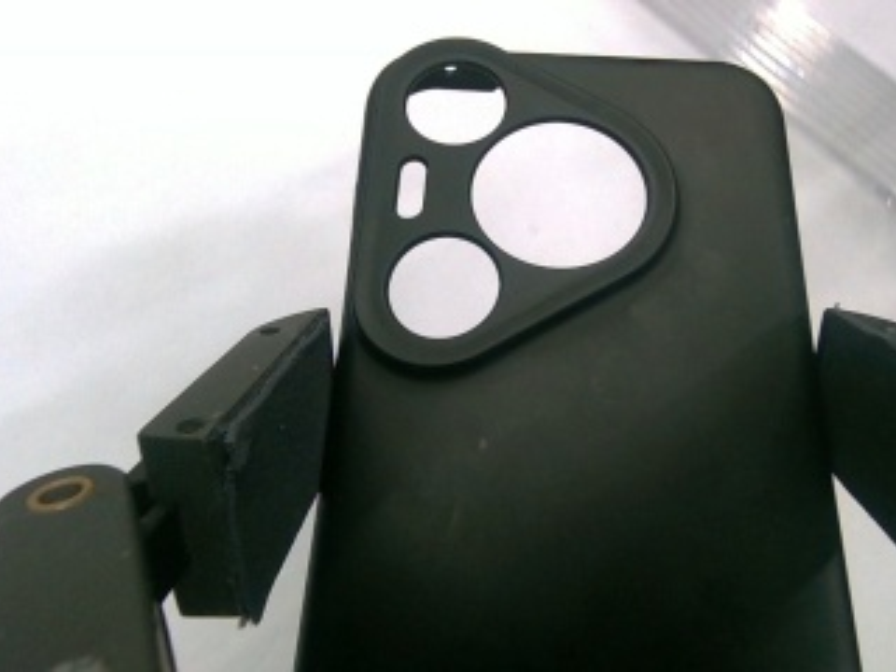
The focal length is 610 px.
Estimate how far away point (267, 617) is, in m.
0.16
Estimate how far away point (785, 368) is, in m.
0.09
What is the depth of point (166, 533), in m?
0.06
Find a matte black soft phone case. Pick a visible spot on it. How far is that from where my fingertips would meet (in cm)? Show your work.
Where the fingertips would meet: at (564, 347), depth ≈ 11.2 cm
Matte black soft phone case: at (578, 522), depth ≈ 8.6 cm
Forward = object depth - fingertip depth = 8.6 - 11.2 = -2.6 cm
Right of the fingertips ≈ 0.0 cm
Down from the fingertips ≈ 2.4 cm
Straight-line distance = sqrt(forward^2 + right^2 + down^2) = sqrt((-2.6)^2 + 0.0^2 + 2.4^2) = 3.5 cm
